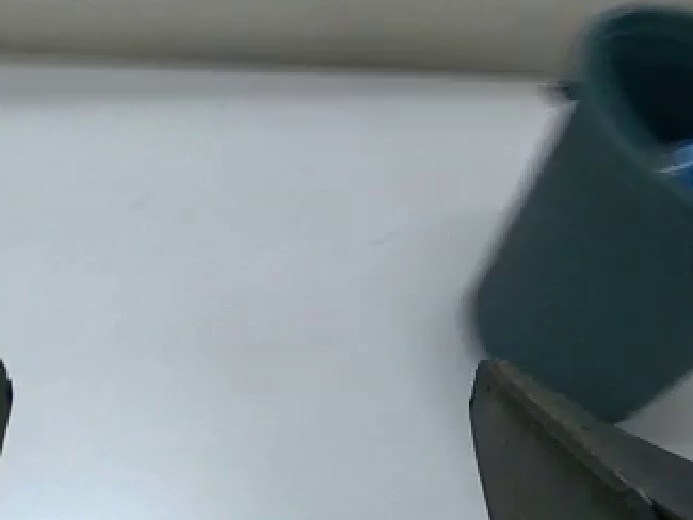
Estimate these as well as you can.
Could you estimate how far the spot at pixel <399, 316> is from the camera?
663 millimetres
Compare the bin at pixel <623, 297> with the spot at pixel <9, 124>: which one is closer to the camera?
the bin at pixel <623, 297>
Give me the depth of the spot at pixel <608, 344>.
581 millimetres
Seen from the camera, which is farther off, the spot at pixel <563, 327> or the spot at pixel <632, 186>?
the spot at pixel <563, 327>
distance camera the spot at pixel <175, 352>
579 millimetres
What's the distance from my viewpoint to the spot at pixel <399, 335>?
652 millimetres
